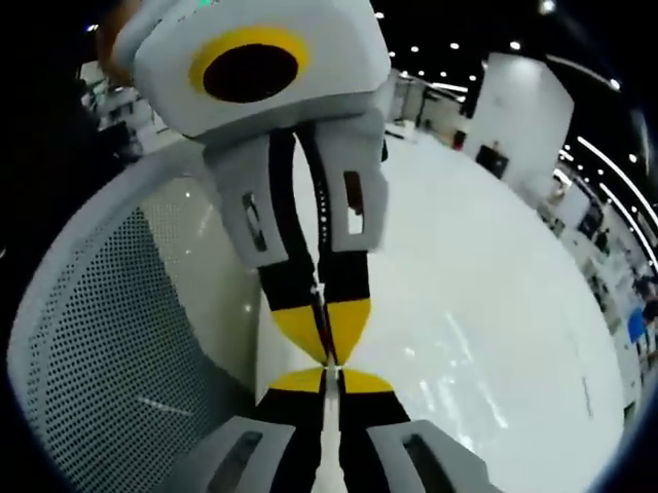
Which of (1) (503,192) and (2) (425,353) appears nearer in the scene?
(2) (425,353)

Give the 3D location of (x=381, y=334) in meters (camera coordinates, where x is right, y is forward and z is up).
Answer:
(0.052, 0.205, -0.073)

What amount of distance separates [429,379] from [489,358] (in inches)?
3.38

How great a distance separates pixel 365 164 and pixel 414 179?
0.565m

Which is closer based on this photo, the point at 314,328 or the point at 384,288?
the point at 314,328

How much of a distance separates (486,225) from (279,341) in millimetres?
486

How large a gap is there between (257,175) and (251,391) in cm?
17.6

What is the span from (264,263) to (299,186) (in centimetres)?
39.9

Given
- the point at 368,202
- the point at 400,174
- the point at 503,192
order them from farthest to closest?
the point at 503,192
the point at 400,174
the point at 368,202

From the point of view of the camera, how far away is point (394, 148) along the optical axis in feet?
2.922

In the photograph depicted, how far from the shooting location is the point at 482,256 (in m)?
0.312

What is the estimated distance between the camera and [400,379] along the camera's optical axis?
16.9 cm

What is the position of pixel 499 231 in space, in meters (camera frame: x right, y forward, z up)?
(0.390, 0.387, 0.070)

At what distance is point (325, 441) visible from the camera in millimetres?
127

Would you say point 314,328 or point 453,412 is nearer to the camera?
point 314,328

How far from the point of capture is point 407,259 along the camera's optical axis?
293 millimetres

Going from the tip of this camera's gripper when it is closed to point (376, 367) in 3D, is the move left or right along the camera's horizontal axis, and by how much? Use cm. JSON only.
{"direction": "right", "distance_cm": 3.1}

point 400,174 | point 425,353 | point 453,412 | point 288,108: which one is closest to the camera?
point 288,108

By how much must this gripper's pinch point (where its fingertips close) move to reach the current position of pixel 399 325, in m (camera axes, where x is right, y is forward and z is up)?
(0.061, 0.086, -0.011)

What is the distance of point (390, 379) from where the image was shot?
0.556 ft

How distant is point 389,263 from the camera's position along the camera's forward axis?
28.5 centimetres

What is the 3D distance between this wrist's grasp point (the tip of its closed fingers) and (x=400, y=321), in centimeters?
10.9

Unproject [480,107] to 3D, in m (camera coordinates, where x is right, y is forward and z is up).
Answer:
(1.758, 1.580, 1.810)

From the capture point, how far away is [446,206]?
0.441 metres

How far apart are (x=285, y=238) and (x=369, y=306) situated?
5.3cm

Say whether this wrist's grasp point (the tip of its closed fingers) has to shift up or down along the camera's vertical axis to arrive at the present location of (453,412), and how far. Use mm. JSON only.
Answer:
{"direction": "down", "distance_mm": 82}

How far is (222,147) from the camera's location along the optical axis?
7.5 cm
